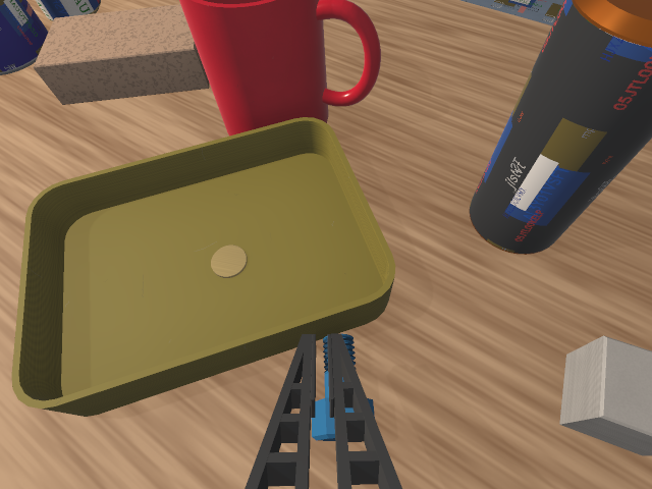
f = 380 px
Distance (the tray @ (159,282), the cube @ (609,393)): 22.6 cm.
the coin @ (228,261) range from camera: 22.7 cm.
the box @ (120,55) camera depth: 28.3 cm.
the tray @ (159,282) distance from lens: 22.4 cm.
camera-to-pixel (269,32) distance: 19.8 cm.
